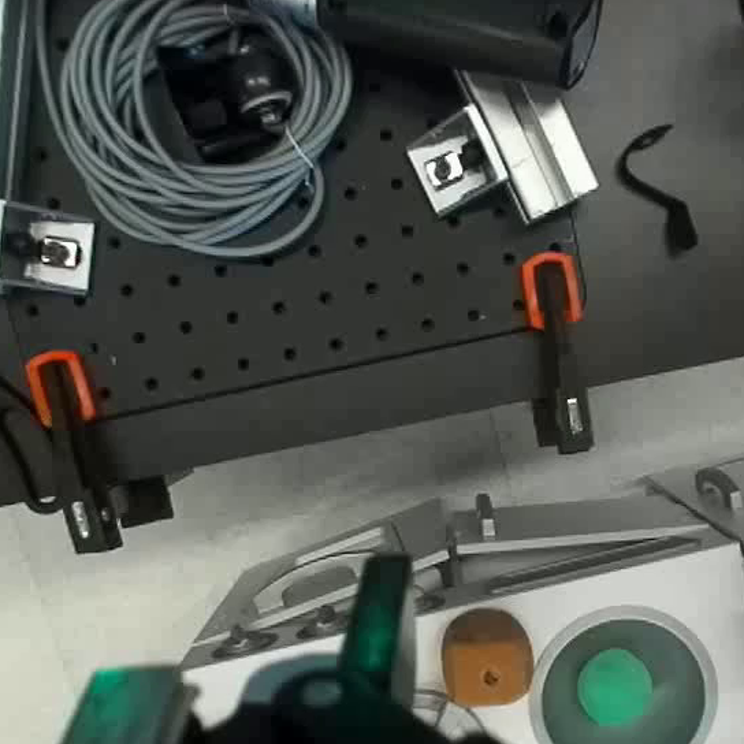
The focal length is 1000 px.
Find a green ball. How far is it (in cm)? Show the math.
Position in the image: (612, 679)
Edges: (587, 662), (641, 716)
Size in the image = sqrt((641 - 587)**2 + (716 - 662)**2) = 76 px
Real size ~ 6.7 cm
Depth = focal length * real size / size in the image = 1000 * 6.7 / 76 = 88.2 cm
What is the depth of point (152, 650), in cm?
129.7
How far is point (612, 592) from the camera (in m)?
0.847
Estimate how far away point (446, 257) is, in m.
0.580
